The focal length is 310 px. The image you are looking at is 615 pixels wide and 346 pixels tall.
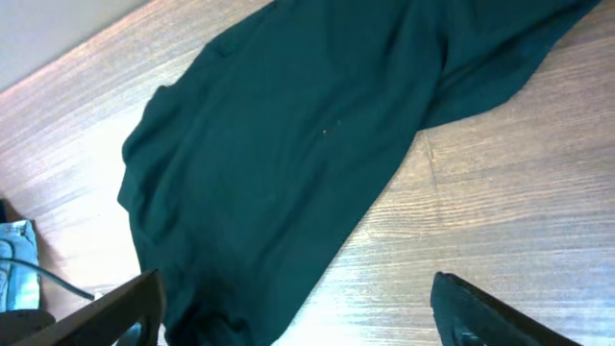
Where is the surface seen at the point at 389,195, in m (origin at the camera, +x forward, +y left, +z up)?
(0.322, -0.088, -0.024)

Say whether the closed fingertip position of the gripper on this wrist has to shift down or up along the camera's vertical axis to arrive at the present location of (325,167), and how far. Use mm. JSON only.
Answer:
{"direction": "up", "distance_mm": 40}

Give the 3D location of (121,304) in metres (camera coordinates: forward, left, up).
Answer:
(0.072, 0.042, -0.031)

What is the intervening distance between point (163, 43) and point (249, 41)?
142 mm

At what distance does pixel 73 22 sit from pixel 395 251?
53.8 centimetres

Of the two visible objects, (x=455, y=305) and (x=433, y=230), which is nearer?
(x=455, y=305)

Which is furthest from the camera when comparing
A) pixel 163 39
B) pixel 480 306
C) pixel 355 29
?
pixel 163 39

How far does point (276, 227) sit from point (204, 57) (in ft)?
0.784

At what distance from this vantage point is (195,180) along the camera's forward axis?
0.412 meters

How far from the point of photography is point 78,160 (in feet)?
1.640

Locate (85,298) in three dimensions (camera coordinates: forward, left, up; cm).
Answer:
(49.7, 35.4, -20.4)

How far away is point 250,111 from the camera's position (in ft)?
1.247

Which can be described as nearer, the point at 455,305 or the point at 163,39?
the point at 455,305

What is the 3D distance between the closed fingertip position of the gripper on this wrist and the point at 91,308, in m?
0.054

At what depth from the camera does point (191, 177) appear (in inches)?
16.32

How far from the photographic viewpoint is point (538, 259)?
0.276 meters

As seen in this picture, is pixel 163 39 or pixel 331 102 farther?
pixel 163 39

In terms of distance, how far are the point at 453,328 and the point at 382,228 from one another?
246 mm

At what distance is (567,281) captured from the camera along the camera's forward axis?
26.8 cm

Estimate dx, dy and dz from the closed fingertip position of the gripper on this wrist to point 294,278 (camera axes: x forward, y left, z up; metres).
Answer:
(0.266, 0.012, -0.088)

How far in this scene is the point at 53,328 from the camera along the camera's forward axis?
2.36 inches

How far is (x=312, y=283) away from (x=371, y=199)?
11.7 centimetres

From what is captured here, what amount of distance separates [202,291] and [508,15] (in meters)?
0.455

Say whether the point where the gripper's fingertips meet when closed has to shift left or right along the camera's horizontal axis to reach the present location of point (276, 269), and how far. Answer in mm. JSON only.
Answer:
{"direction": "left", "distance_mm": 33}

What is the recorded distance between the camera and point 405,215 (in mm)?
317

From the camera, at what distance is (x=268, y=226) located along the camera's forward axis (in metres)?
0.372

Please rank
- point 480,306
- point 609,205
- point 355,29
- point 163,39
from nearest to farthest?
point 480,306, point 609,205, point 355,29, point 163,39
